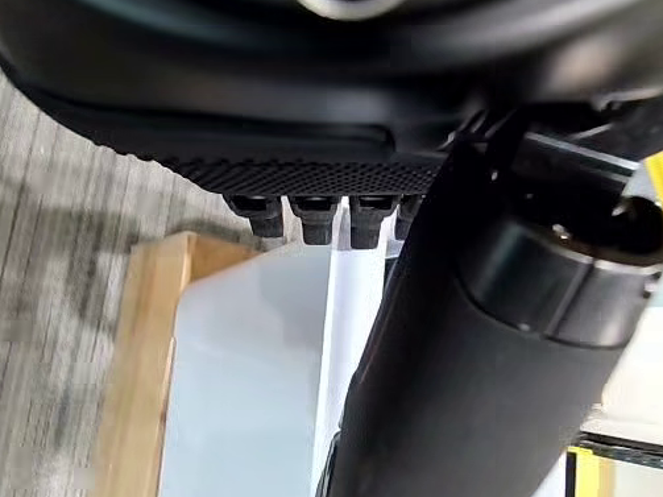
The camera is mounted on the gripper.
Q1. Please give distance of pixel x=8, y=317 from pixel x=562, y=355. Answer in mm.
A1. Just about 617 mm.

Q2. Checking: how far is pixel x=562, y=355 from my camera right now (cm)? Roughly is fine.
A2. Roughly 6 cm from the viewpoint.

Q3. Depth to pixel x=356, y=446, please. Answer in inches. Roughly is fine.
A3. The camera is 3 in from pixel x=356, y=446.

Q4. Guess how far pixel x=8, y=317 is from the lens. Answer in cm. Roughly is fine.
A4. Looks like 50 cm.

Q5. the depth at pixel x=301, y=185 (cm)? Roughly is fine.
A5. About 9 cm.

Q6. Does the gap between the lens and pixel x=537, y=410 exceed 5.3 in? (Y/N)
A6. N

